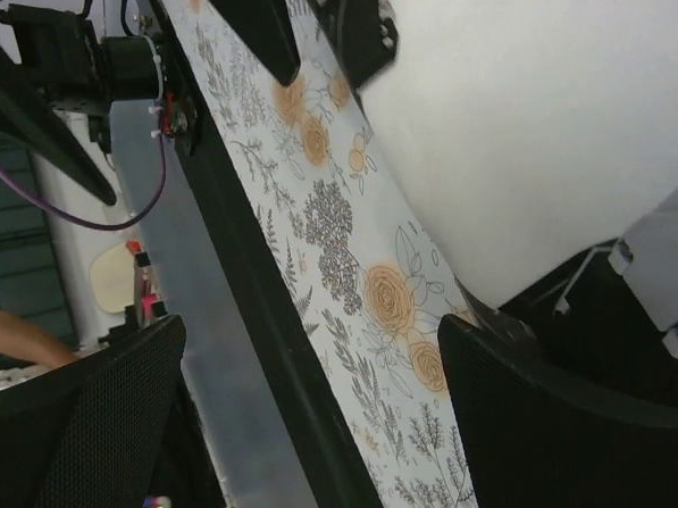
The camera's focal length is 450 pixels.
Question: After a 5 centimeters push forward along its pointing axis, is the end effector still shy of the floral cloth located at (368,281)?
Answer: yes

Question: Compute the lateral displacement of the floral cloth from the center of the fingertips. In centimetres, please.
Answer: right by 3.2 centimeters

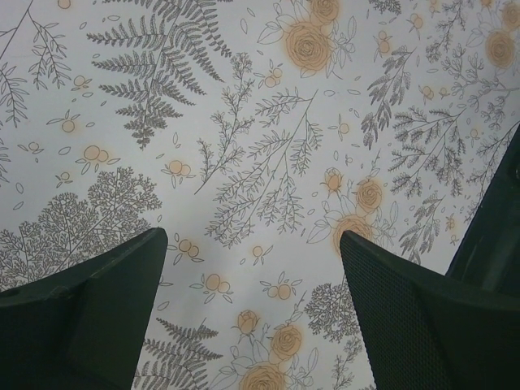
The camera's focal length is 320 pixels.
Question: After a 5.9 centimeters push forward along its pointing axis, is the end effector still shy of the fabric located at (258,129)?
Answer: yes

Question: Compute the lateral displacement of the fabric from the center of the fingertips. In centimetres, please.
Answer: right by 0.5 centimeters

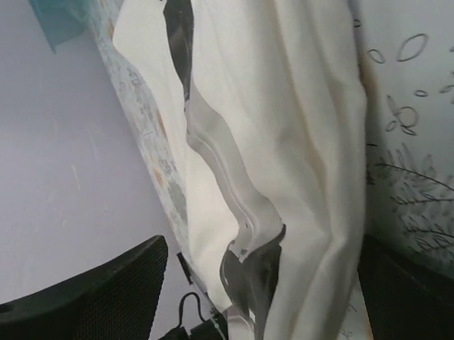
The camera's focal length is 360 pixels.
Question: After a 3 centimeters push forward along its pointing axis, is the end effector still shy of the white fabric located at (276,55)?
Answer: no

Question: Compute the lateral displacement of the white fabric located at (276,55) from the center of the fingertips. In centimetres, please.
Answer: right by 0.5 centimeters

